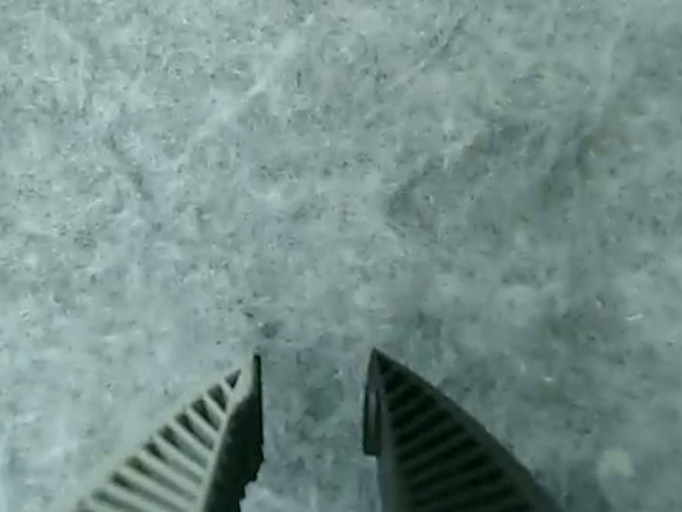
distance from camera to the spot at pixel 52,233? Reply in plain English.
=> Maybe 6.4 in.
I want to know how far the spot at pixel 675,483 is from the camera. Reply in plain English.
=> About 5.3 in from the camera.
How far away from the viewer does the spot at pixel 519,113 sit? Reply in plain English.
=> Depth: 6.3 in.
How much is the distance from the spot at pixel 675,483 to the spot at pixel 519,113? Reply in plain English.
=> ~3.4 in
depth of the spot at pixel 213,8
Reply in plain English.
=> The depth is 6.8 in.
